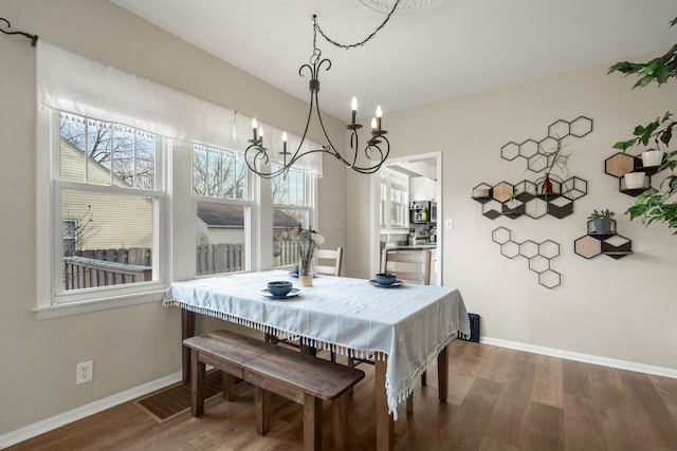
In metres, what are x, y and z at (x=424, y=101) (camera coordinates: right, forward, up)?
(1.00, 3.68, 1.44)

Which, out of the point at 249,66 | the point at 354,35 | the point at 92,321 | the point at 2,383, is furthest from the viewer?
the point at 249,66

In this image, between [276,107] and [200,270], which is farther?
[276,107]

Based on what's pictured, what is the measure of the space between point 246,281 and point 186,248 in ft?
1.79

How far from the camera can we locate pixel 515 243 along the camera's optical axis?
10.5 ft

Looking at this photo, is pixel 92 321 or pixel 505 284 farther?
pixel 505 284

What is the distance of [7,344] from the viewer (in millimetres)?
1702

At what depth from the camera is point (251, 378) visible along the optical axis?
65.9 inches

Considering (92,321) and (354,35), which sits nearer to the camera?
(92,321)

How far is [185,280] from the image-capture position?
98.0 inches

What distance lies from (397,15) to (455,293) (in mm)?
1930

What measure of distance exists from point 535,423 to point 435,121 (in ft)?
9.74

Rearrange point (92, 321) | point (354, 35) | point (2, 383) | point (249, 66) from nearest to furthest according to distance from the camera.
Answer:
point (2, 383) → point (92, 321) → point (354, 35) → point (249, 66)

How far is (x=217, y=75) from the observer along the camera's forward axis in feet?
8.95

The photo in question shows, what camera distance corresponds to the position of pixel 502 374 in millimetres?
2609

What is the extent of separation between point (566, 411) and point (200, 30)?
3.69 m

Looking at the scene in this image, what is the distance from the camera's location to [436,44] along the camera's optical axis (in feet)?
8.31

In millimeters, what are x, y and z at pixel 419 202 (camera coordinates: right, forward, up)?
(1647, 6445, 474)

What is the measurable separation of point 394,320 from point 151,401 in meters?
1.84

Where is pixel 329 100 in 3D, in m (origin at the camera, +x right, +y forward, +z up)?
(-0.10, 3.65, 1.44)

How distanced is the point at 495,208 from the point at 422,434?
91.8 inches

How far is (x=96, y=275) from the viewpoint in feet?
6.84

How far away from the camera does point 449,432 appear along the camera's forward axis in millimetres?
1855
